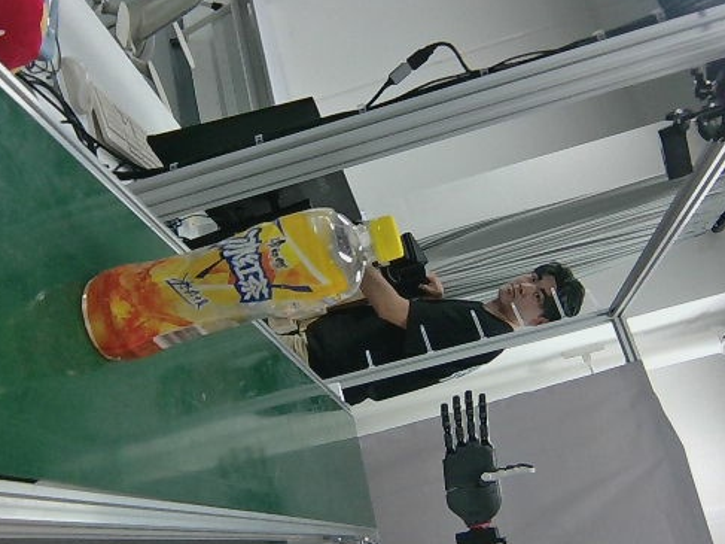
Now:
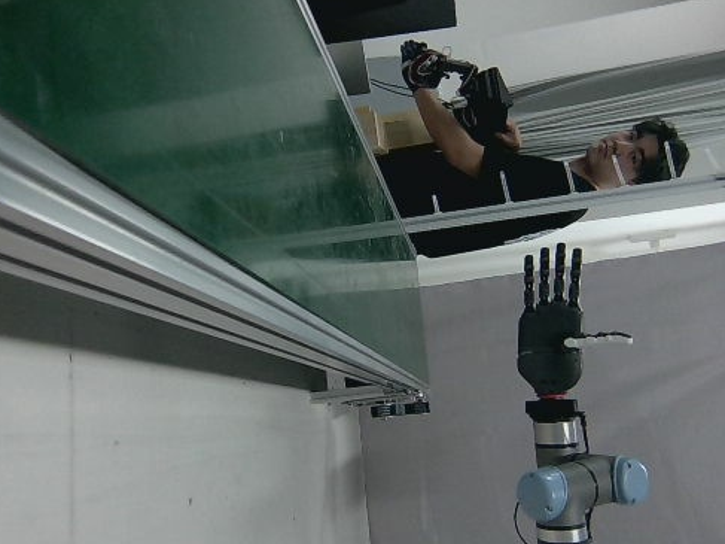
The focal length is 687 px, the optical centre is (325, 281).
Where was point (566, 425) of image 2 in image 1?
out of view
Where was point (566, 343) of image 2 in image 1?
[483, 478]
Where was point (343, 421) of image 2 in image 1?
out of view
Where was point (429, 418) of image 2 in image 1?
out of view
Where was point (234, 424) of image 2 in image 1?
out of view
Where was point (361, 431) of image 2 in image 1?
out of view
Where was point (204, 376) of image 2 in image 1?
out of view
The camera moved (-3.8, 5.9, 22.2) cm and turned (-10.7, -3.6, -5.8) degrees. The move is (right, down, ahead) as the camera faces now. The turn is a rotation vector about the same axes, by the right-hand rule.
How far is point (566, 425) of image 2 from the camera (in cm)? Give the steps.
Same point in image 1: out of view, so can't triangulate
Depth ≈ 104.2 cm
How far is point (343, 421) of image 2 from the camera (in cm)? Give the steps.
Same point in image 1: out of view, so can't triangulate
Depth ≈ 145.1 cm
